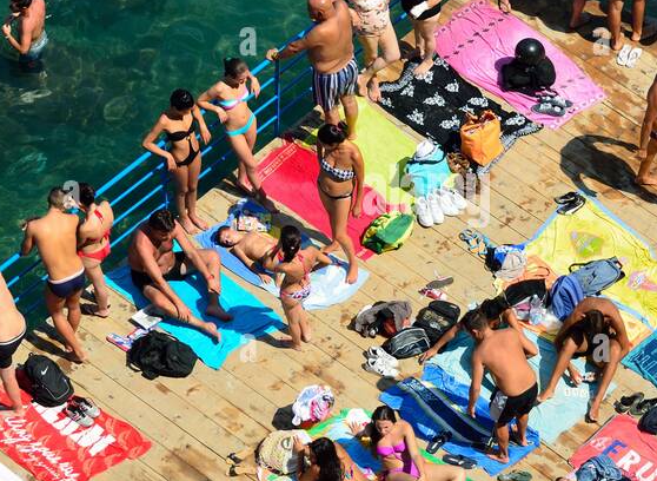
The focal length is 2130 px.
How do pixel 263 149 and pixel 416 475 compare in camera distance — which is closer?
pixel 416 475

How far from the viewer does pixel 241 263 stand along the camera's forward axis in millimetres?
24038

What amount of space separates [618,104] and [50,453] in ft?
27.1

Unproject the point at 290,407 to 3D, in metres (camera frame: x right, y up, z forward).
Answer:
(-0.41, -1.77, 22.64)

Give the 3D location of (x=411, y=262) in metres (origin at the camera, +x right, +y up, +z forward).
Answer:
(0.94, -0.25, 24.03)

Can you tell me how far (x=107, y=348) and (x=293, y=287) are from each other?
220cm

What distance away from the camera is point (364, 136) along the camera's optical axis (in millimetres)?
25358

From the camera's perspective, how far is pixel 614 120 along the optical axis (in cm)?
2556

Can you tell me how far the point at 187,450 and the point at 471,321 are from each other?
3378 millimetres

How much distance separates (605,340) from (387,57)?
5.15 metres

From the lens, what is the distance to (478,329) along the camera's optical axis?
2129 centimetres

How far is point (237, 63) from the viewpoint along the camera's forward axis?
23.8 meters

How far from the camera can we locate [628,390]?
22.6 metres

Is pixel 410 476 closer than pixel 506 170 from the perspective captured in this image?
Yes

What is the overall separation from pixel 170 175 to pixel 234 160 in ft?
5.86

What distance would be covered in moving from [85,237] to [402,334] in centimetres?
356

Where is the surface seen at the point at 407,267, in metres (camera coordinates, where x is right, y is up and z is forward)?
(0.90, -0.30, 23.98)

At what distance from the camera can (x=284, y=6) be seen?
1216 inches

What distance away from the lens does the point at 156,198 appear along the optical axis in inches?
1001

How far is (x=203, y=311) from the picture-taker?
77.5 feet
